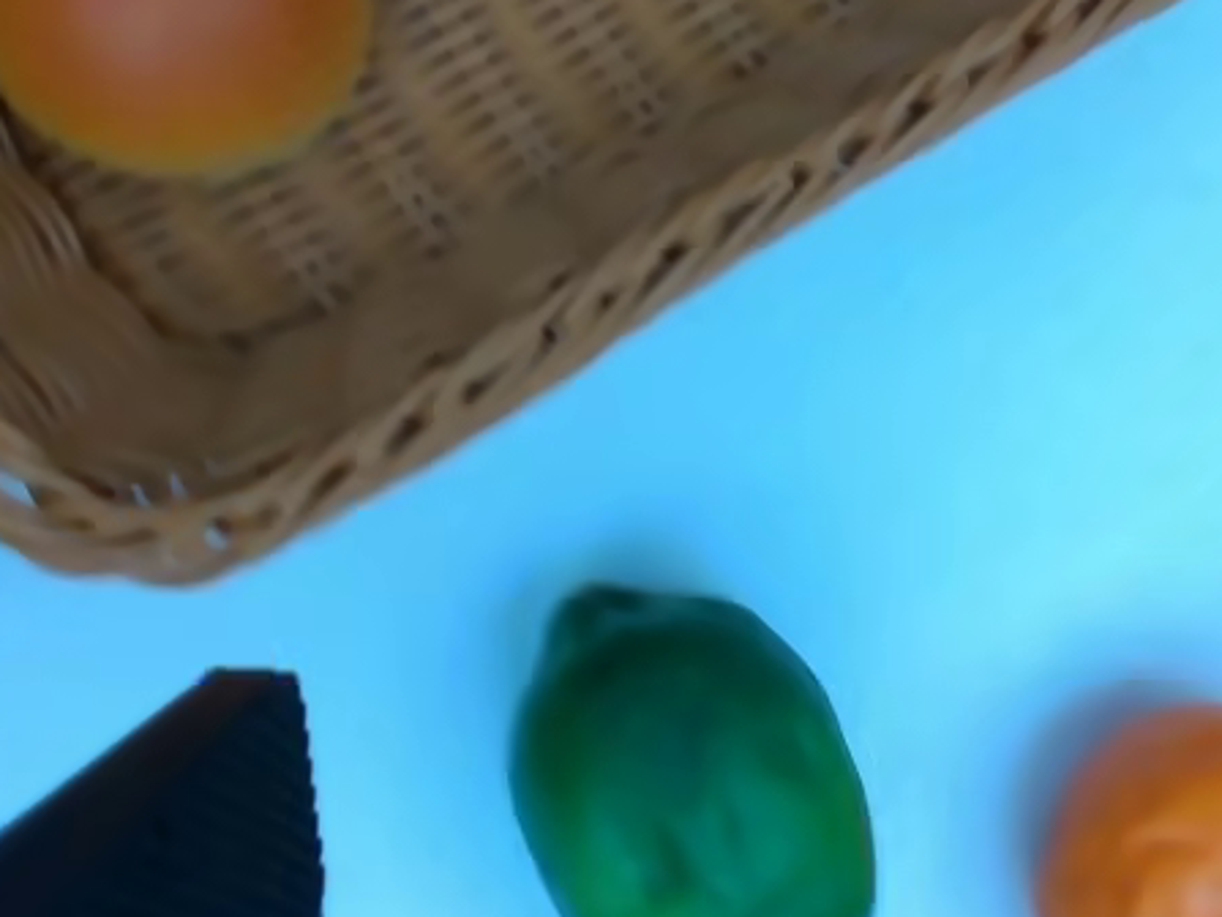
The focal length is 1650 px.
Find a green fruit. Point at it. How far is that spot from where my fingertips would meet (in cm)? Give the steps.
Where the fingertips would meet: pixel (852, 702), depth ≈ 12.4 cm
Green fruit: pixel (691, 781), depth ≈ 27.8 cm
Ahead = object depth - fingertip depth = 27.8 - 12.4 = 15.4 cm
Right of the fingertips ≈ -2.3 cm
Down from the fingertips ≈ 5.1 cm
Straight-line distance = sqrt(ahead^2 + right^2 + down^2) = sqrt(15.4^2 + (-2.3)^2 + 5.1^2) = 16.4 cm
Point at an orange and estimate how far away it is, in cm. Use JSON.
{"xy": [1206, 836], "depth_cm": 30.0}
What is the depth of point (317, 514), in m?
0.251
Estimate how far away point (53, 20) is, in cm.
26.4
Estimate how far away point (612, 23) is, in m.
0.324
